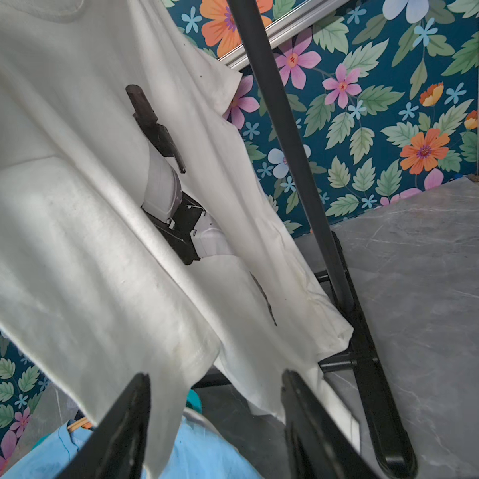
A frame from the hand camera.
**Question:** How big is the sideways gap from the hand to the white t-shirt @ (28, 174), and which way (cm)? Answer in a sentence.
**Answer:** Measured sideways from the fingers, the position of the white t-shirt @ (28, 174) is 9.9 cm to the left.

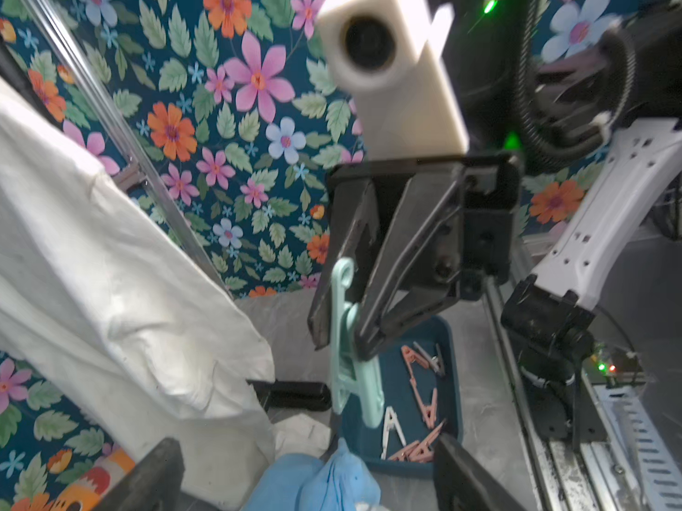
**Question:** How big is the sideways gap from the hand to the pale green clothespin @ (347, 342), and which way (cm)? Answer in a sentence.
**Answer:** Measured sideways from the fingers, the position of the pale green clothespin @ (347, 342) is 1.5 cm to the right.

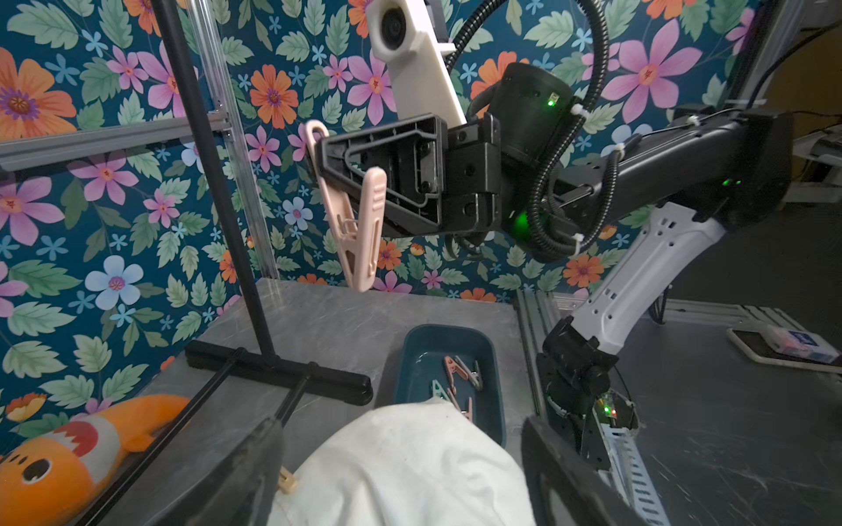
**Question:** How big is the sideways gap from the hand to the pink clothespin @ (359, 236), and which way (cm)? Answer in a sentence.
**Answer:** Measured sideways from the fingers, the position of the pink clothespin @ (359, 236) is 2.2 cm to the left.

